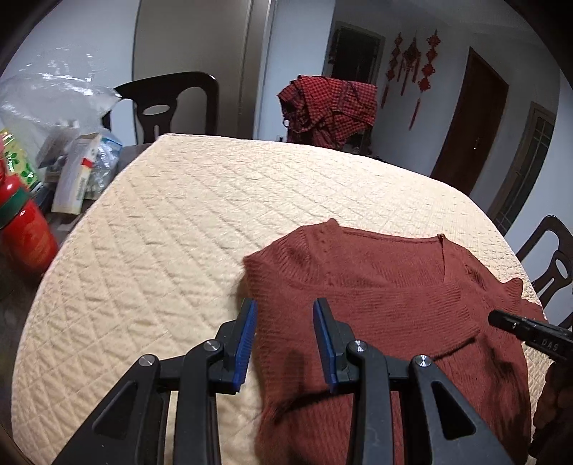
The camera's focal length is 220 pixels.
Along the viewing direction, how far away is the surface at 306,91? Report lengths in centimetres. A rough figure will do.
79

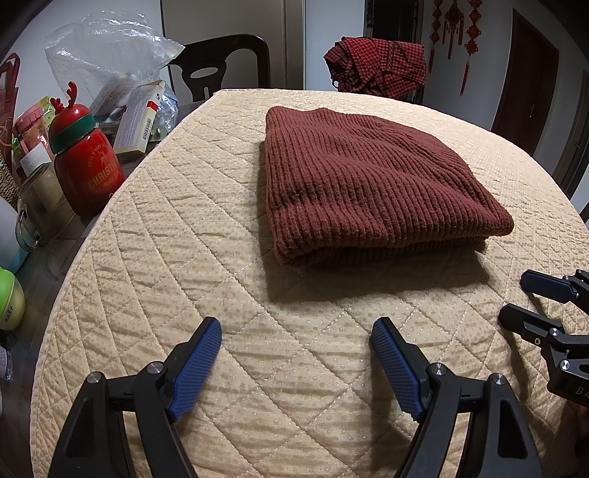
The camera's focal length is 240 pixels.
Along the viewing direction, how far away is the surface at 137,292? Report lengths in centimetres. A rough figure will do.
12

